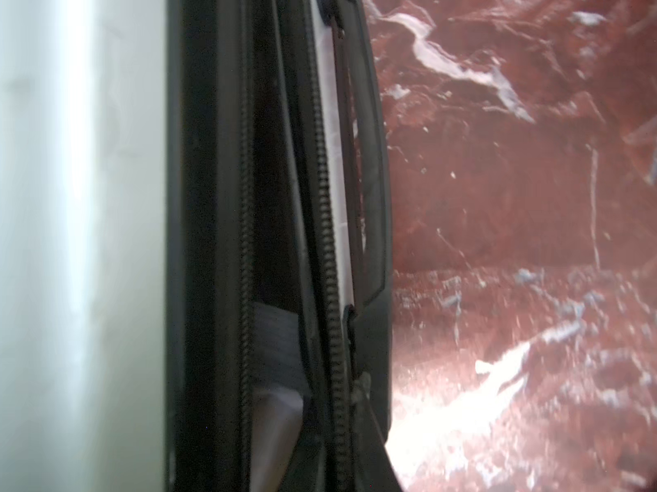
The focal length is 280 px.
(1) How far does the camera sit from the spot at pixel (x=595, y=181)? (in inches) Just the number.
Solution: 5.8
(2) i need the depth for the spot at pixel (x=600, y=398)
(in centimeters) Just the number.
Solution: 14.3
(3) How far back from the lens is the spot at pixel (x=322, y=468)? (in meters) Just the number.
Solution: 0.063
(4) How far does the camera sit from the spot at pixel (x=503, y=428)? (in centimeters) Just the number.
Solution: 15.6
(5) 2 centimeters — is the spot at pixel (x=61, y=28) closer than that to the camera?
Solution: No.
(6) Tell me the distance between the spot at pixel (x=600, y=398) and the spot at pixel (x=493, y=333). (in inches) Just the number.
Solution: 2.3
